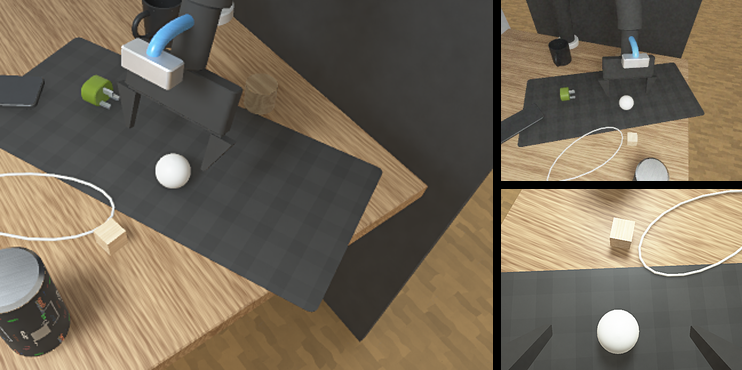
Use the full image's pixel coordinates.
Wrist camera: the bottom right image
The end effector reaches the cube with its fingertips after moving 0.0 cm to the right, 7.9 cm up and 8.6 cm forward.
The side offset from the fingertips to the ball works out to 0.3 cm to the left.
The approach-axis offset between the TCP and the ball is 2.6 cm.
